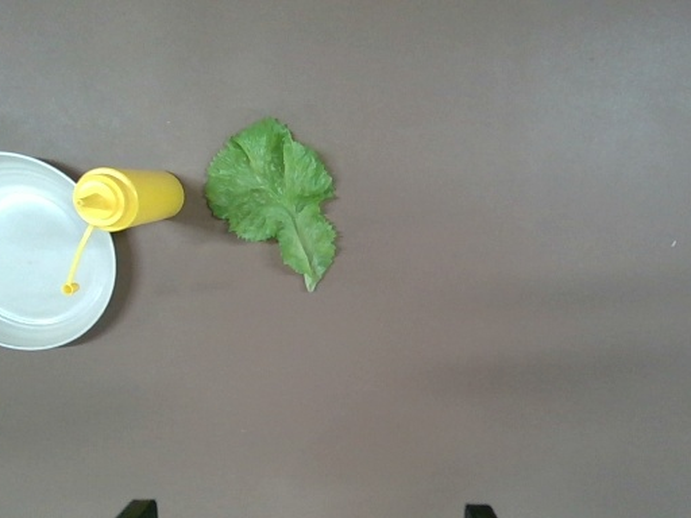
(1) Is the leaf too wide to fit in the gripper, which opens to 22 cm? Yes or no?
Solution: no
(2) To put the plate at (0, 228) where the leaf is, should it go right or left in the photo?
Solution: right
